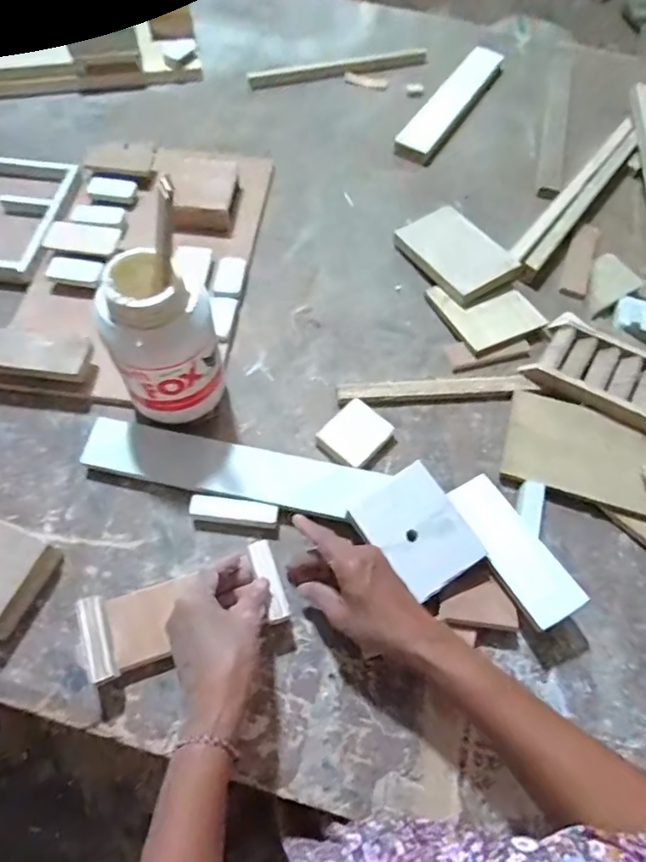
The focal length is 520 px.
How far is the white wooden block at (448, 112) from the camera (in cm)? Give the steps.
Edge pixels: (496, 52), (405, 157)
Physical size ≈ 22.1 cm
Size in the image = sqrt((496 - 405)^2 + (157 - 52)^2) = 139 px
Distance from the camera = focal length * physical size / size in the image = 520 * 22.1 / 139 = 82.7 cm
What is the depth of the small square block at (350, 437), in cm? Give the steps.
Edge pixels: (377, 413), (332, 460)
Physical size ≈ 6.6 cm
Size in the image = sqrt((377 - 332)^2 + (460 - 413)^2) = 65 px
Distance from the camera = focal length * physical size / size in the image = 520 * 6.6 / 65 = 52.8 cm
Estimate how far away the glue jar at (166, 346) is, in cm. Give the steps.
Edge pixels: (139, 247), (175, 425)
Physical size ≈ 16.4 cm
Size in the image = sqrt((175 - 139)^2 + (425 - 247)^2) = 182 px
Distance from the camera = focal length * physical size / size in the image = 520 * 16.4 / 182 = 46.9 cm
